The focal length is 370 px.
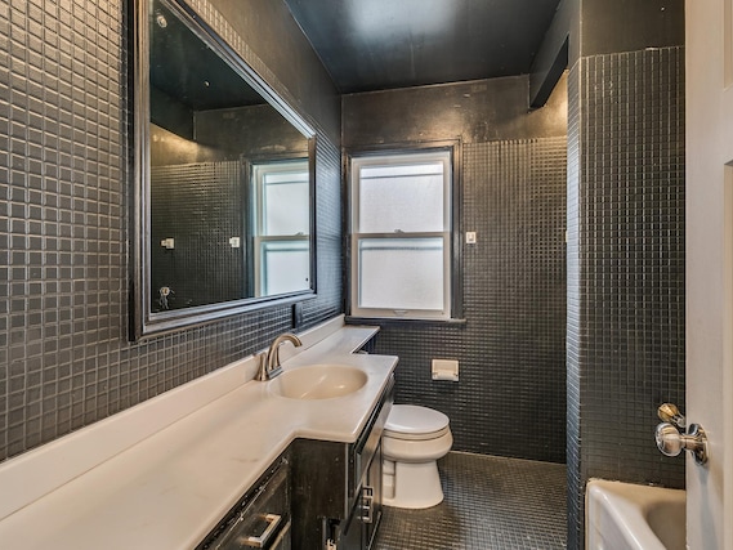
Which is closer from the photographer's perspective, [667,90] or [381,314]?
[667,90]

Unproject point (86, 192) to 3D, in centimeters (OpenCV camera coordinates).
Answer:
(-62, -18, 82)

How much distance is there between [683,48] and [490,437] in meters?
2.20

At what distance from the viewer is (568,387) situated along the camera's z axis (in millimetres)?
1528

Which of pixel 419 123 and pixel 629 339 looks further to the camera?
pixel 419 123

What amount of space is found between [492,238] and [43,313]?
225cm

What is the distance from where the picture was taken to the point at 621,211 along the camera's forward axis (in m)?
1.34

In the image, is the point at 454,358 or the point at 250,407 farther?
the point at 454,358

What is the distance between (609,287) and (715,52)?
2.86 ft

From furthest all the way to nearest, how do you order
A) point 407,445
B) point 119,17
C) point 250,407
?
point 407,445 > point 250,407 > point 119,17

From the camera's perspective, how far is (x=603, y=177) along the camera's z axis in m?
1.36

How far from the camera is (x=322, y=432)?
1.00 m

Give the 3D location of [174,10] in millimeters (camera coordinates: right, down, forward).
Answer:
(-546, -751, 1051)

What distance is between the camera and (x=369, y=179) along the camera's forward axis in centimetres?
267

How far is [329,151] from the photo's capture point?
2.40m

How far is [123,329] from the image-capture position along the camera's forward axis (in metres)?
0.91

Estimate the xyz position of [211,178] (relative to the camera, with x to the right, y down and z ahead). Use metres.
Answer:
(-0.54, -0.34, 1.30)

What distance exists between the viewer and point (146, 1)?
95 centimetres

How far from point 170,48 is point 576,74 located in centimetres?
140

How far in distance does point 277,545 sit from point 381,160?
229cm

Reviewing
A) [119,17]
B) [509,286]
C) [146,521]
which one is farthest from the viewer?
[509,286]

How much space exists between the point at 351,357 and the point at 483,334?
41.9 inches

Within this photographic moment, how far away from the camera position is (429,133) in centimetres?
250
